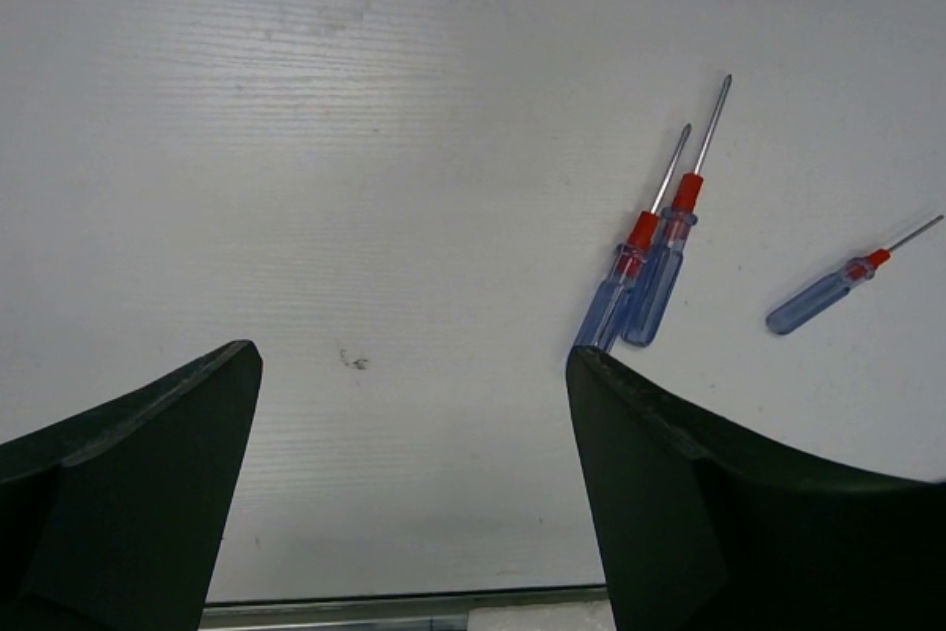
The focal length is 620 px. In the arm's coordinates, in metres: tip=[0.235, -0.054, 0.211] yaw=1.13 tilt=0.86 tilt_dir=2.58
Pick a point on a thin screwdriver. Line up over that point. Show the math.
Thin screwdriver: at (856, 272)
Going straight down, the gripper lands at: (379, 304)
Gap right in the image ~ 0.284 m
Gap up in the image ~ 0.019 m
Image right, in the arm's axes = (cos(yaw), sin(yaw)) = (cos(1.13), sin(1.13)) = (0.427, 0.904)
Image up, in the arm's axes = (-sin(yaw), cos(yaw)) = (-0.904, 0.427)
Move = gap right * image right + gap up * image up = 0.284 * (0.427, 0.904) + 0.019 * (-0.904, 0.427) = (0.104, 0.265) m
New position = tip + move = (0.235, -0.054) + (0.104, 0.265) = (0.339, 0.211) m
Distance to move = sqrt(0.104**2 + 0.265**2) = 0.285 m
Already lined up (within 0.02 m)? 0.285 >= 0.02, so no
